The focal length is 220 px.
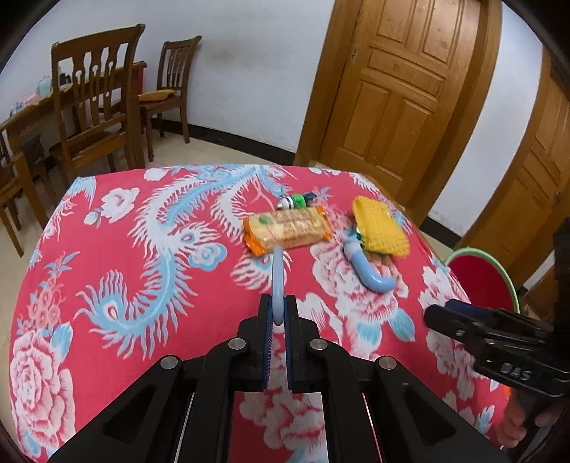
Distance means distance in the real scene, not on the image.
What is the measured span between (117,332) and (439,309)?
0.829 ft

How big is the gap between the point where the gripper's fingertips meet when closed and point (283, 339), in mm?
52

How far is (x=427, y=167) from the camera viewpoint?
122.1 cm

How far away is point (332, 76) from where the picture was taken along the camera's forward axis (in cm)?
102.6

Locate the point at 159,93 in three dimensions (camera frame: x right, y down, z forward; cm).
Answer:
(-86.6, -108.6, 112.6)

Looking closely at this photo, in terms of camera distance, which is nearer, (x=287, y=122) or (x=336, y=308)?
(x=336, y=308)

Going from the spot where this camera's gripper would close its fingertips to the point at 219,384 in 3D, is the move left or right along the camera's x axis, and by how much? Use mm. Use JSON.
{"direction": "left", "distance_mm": 19}

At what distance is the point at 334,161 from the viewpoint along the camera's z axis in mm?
1568

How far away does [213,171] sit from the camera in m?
0.31

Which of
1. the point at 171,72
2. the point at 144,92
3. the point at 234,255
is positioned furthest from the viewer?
the point at 144,92

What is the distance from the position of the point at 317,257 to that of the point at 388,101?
1469 millimetres

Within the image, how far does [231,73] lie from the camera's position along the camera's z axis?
3.863 feet

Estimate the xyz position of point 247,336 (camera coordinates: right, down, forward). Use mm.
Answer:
(-14, 39, 89)

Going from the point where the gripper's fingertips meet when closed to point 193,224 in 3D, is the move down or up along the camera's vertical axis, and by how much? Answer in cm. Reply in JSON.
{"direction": "up", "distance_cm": 5.7}

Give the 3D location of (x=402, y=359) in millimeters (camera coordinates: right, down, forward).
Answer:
(113, 106, 161)

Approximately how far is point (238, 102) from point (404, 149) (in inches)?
47.84

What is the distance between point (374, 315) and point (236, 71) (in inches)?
64.37

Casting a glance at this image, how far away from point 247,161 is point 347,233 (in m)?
1.38

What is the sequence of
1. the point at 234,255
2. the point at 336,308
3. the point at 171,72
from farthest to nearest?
the point at 171,72, the point at 234,255, the point at 336,308

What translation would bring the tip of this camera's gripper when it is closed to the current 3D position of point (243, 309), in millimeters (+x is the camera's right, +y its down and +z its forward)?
(-30, 19, 44)

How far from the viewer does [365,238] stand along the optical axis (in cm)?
22.6

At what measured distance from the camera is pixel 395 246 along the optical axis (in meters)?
0.22

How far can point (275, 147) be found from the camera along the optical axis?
144.7cm

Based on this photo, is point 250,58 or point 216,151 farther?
point 216,151

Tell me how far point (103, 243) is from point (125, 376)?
0.479 ft

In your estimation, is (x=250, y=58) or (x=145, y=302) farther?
(x=250, y=58)

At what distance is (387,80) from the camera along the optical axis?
3.329 feet
